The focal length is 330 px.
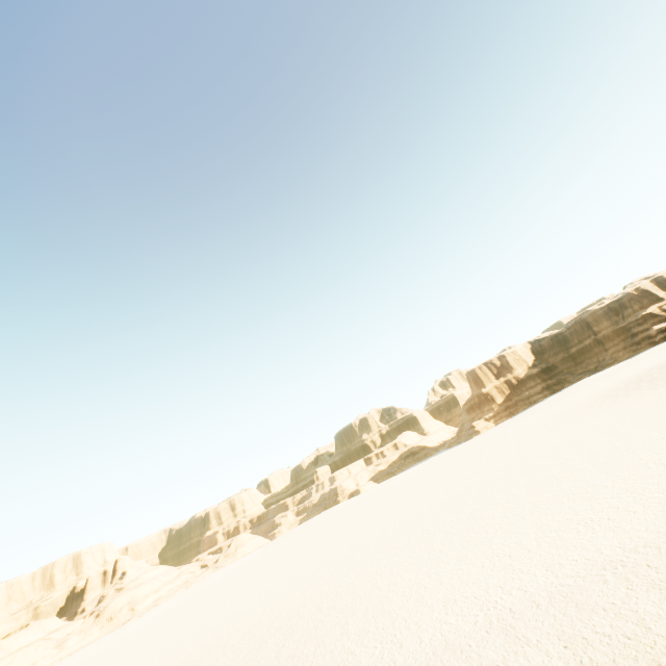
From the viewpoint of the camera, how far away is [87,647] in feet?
184

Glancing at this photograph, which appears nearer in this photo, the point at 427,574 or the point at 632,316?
the point at 427,574

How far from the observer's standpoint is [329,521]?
62969mm

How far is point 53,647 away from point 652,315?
138m

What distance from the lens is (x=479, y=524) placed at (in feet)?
59.0

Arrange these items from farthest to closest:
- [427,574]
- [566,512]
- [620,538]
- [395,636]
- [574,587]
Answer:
[427,574] > [566,512] > [395,636] > [620,538] > [574,587]

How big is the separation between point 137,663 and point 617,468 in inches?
1510

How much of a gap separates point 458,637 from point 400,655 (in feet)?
6.48

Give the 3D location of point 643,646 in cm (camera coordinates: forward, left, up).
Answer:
(637, -594, -600)

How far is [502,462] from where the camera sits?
106 ft

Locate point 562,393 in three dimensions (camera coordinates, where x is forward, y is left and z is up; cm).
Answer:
(6725, -4634, -1229)

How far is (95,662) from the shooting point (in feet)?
133

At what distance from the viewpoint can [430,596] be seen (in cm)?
1278

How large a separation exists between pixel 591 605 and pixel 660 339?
81.7 metres

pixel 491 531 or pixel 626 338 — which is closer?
pixel 491 531

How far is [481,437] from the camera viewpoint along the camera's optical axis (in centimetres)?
7069

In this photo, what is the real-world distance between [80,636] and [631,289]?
13749cm

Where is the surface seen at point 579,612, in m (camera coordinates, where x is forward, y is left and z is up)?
(8.07, -5.96, -6.77)

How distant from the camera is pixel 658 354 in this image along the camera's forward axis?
2172 inches

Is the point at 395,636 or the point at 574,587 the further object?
the point at 395,636

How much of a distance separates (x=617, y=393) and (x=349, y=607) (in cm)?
3787

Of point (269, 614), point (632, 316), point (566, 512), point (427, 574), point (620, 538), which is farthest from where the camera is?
point (632, 316)

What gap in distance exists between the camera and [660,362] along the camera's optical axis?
145 feet
